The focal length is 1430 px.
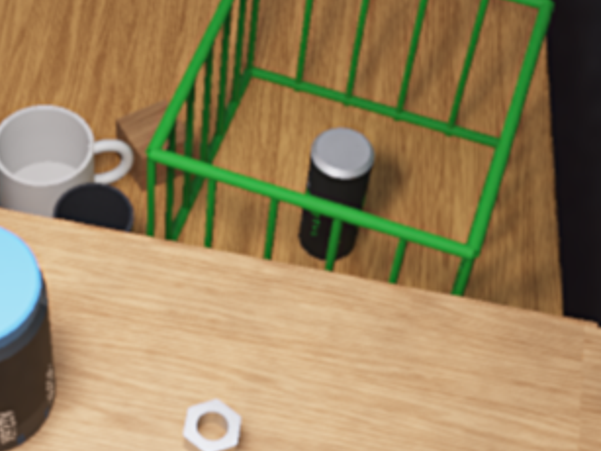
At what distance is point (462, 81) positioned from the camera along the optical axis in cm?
134.4

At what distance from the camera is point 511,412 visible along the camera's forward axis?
93.1 centimetres

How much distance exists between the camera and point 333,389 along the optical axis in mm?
927

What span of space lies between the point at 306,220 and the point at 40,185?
0.237 metres

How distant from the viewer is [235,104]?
1.394 metres

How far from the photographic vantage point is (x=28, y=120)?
1.286m

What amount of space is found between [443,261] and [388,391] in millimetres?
407

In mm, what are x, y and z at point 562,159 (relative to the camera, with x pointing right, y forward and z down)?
(301, 1707, -77)

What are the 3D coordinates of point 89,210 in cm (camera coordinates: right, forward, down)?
(-18.2, 122.9, -1.2)

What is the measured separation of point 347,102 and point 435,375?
52.0 centimetres

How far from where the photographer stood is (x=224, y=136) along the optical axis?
137.3 cm

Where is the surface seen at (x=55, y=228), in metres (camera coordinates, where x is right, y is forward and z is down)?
(-0.168, 0.978, 0.003)

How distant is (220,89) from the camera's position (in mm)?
1313

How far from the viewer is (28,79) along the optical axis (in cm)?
140.5

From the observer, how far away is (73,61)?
1424mm
